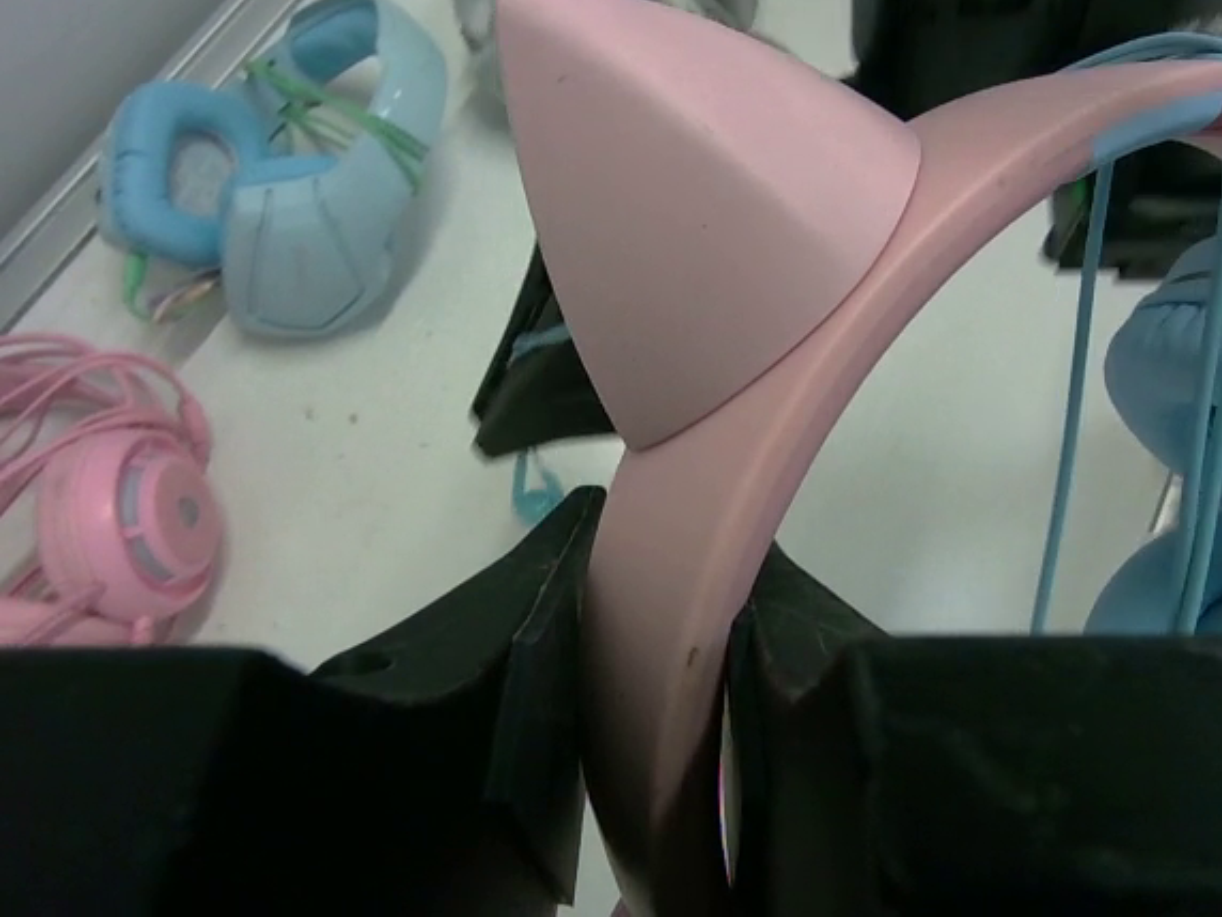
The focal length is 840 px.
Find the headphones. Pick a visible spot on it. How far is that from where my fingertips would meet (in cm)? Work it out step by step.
Where the fingertips would meet: pixel (656, 507), depth: about 14.9 cm
Headphones: pixel (206, 189), depth: about 48.8 cm
Forward = object depth - fingertip depth = 48.8 - 14.9 = 33.9 cm
Right of the fingertips: about -27.9 cm
Down from the fingertips: about -15.0 cm
Distance = sqrt(forward^2 + right^2 + down^2) = sqrt(33.9^2 + (-27.9)^2 + (-15.0)^2) = 46.4 cm
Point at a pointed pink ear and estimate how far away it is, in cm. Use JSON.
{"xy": [718, 191], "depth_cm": 8.6}
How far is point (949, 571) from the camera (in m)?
0.533
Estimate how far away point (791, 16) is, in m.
0.638
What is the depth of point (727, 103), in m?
0.088
